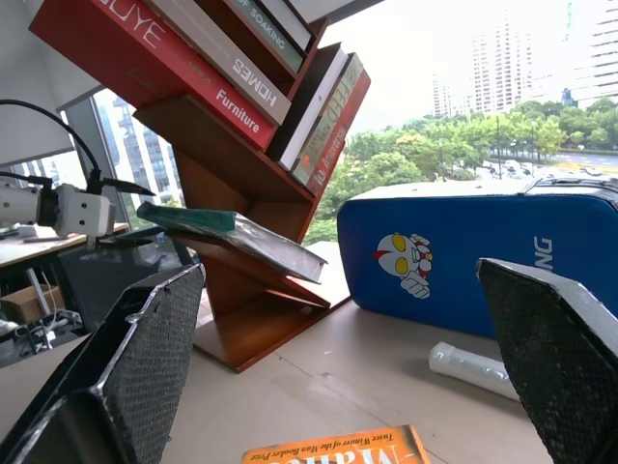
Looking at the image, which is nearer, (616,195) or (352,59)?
(616,195)

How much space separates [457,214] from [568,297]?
0.364m

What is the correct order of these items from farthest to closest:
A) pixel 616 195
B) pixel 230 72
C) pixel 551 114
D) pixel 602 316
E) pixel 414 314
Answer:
1. pixel 551 114
2. pixel 414 314
3. pixel 230 72
4. pixel 616 195
5. pixel 602 316

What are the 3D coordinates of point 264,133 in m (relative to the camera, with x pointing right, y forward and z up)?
(-0.048, 0.464, 0.119)

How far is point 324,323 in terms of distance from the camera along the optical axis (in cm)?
55.1

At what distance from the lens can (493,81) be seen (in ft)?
2.566

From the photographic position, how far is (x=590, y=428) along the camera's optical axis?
0.062 metres

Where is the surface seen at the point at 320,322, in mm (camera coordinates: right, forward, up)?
(24, 557, -132)

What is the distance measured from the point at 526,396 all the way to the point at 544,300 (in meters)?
0.022

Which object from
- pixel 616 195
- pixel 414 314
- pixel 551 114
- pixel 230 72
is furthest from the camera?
pixel 551 114

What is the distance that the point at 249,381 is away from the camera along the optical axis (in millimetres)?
450

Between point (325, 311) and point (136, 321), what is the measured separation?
519mm

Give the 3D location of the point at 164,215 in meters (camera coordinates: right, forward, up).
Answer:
(-0.163, 0.445, 0.020)

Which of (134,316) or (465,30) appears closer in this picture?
(134,316)

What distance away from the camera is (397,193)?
0.484 m

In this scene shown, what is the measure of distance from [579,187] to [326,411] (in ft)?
1.070

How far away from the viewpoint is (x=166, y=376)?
0.251ft

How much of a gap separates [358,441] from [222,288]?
358 millimetres

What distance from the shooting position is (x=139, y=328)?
0.219 ft

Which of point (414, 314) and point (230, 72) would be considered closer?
point (230, 72)

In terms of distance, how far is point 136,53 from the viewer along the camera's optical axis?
37.1cm

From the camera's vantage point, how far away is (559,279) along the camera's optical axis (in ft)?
0.250

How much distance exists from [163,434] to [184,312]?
0.025 m
